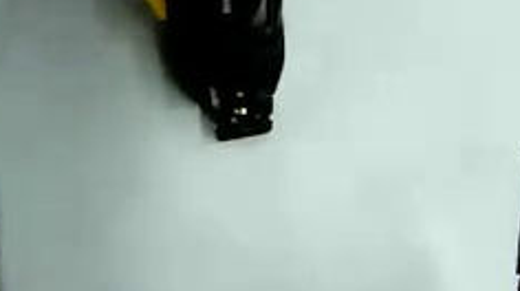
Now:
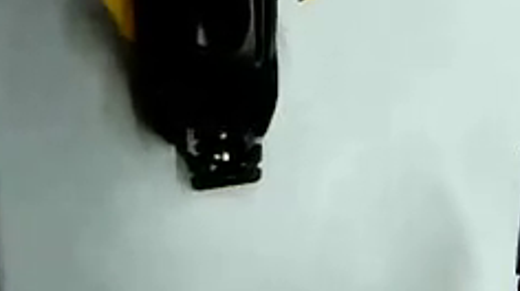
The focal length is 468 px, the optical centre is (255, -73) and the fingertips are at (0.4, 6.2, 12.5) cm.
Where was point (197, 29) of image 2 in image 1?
out of view
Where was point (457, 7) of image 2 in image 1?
out of view
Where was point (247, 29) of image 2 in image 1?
[260, 3]
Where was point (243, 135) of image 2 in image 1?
[257, 92]
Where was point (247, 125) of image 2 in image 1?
[261, 83]
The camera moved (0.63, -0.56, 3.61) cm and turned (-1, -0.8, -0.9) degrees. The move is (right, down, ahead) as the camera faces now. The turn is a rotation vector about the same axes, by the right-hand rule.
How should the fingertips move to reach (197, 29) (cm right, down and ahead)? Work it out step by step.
In image 1: out of view, so can't triangulate
Depth by eye ≈ 13.7 cm
Right of the camera = (x − centre x) × depth / focal length = (197 − 255) × 13.7 / 468 = -1.7 cm
Down from the camera = (y − centre y) × depth / focal length = (29 − (-73)) × 13.7 / 468 = 3.0 cm
Offset = (right, down, depth) − fingertips = (-1.7, 3.0, 13.7) − (0.4, 6.2, 12.5) = (-2.1, -3.2, 1.2) cm
Between the fingers? no
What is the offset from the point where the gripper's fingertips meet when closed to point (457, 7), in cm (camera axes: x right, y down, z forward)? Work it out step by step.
In image 1: out of view, so can't triangulate
Depth by eye ≈ 21.6 cm
Right of the camera ≈ 10.1 cm
Down from the camera ≈ 4.0 cm
Offset = (right, down, depth) − fingertips = (10.1, 4.0, 21.6) − (0.4, 6.2, 12.5) = (9.7, -2.2, 9.1) cm
Between the fingers? no
